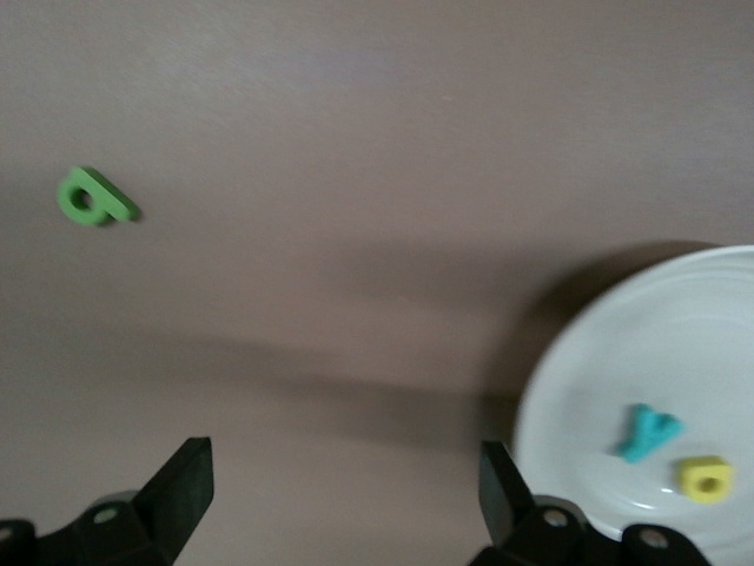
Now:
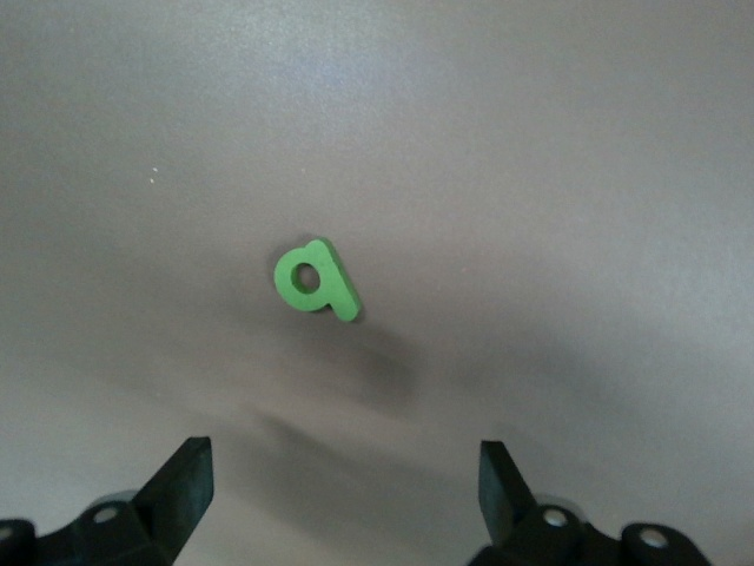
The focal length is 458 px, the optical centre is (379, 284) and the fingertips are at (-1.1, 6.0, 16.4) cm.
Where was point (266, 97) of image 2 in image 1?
out of view
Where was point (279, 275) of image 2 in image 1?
[62, 202]
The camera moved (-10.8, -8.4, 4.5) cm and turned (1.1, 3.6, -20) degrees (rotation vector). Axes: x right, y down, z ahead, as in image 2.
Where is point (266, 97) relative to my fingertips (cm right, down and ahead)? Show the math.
Match in image 1: out of view, so can't triangulate
Estimated depth ~ 16.1 cm
Right of the camera = (x - centre x) * depth / focal length = (266 - 379) * 16.1 / 458 = -4.0 cm
Down from the camera = (y - centre y) * depth / focal length = (97 - 284) * 16.1 / 458 = -6.6 cm
Offset = (right, down, depth) - fingertips = (-4.0, -6.6, 16.1) - (-1.1, 6.0, 16.4) = (-2.9, -12.6, -0.3) cm
Between the fingers? no
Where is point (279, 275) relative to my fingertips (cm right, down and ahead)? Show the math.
Match in image 1: (62, 202)
Lens distortion: small
With the camera's turn undone = (62, 202) rotated by (-1.1, -3.6, 20) degrees = (68, 95)
Shift in x = 68 - 279 = -211 px
Pixels from centre = 68 - 379 = -311 px
Depth = (focal length * move right - pixels from centre * move ahead) / shift = (458 * (-10.8) - (-311) * 4.5) / (-211) = (-4946.4 - (-1399.5)) / (-211) = -3546.9 / (-211) = 16.8 cm
Right of the camera = (x - centre x) * depth / focal length = (279 - 379) * 16.8 / 458 = -3.7 cm
Down from the camera = (y - centre y) * depth / focal length = (275 - 284) * 16.8 / 458 = -0.3 cm
Offset = (right, down, depth) - fingertips = (-3.7, -0.3, 16.8) - (-1.1, 6.0, 16.4) = (-2.6, -6.3, 0.4) cm
Between the fingers? no
